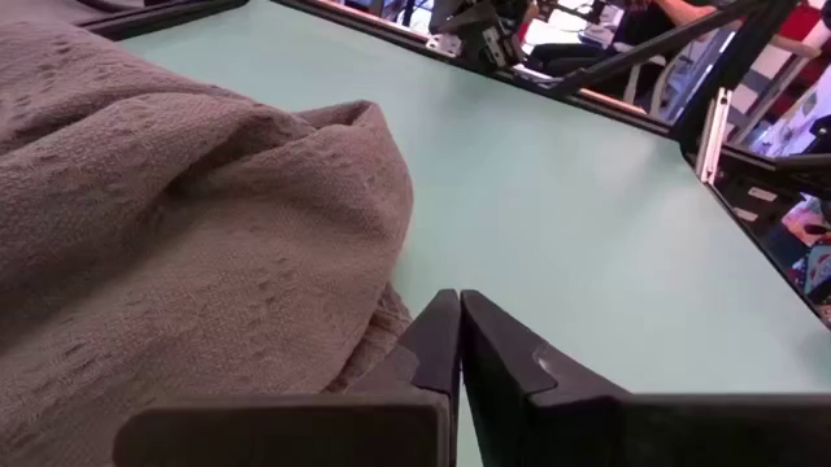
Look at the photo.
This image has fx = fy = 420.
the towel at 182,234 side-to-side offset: left by 11 cm
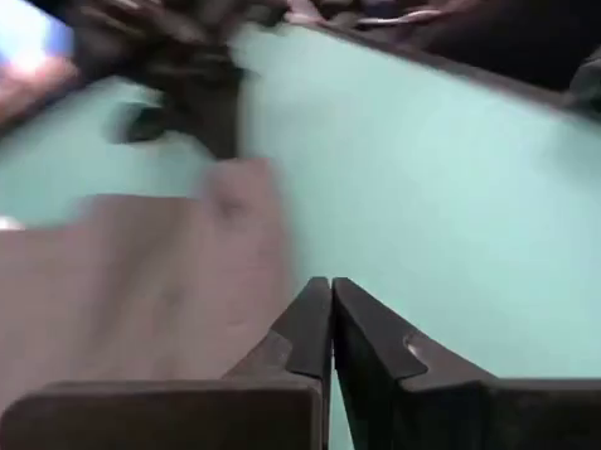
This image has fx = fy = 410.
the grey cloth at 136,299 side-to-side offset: left by 11 cm
